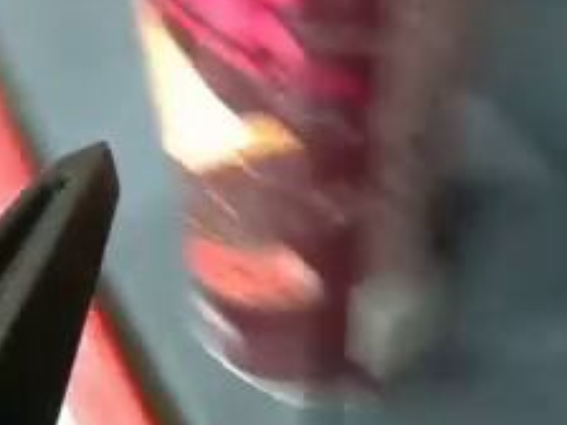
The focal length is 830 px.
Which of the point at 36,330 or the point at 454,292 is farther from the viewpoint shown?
the point at 454,292

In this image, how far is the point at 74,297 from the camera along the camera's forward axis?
10.9cm

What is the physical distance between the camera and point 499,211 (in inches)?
9.92

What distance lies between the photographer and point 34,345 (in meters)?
0.096

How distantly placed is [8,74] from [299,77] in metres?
0.186

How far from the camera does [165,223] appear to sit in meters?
0.256

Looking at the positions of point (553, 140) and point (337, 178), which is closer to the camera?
point (337, 178)

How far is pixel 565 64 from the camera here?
0.939ft

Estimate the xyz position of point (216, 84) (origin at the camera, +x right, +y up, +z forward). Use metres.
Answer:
(-0.012, 0.024, 0.155)

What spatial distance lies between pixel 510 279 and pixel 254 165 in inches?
4.14

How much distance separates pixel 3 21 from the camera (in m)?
0.321

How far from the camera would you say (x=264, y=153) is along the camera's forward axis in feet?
0.533

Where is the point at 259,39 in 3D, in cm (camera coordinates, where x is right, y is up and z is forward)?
(-0.4, 3.0, 14.4)

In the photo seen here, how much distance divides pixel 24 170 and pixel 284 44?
153 mm

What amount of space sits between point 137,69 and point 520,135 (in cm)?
13.6

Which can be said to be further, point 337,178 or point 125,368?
point 125,368

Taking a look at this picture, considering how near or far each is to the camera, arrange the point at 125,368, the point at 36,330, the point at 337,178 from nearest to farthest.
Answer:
1. the point at 36,330
2. the point at 337,178
3. the point at 125,368

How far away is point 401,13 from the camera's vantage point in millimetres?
140

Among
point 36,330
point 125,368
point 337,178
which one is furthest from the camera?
point 125,368

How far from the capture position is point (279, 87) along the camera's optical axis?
15.0 cm

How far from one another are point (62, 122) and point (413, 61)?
166 millimetres

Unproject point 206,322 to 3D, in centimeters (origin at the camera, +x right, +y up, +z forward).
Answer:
(-2.0, -3.0, 22.8)

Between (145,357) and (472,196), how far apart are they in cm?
11.0
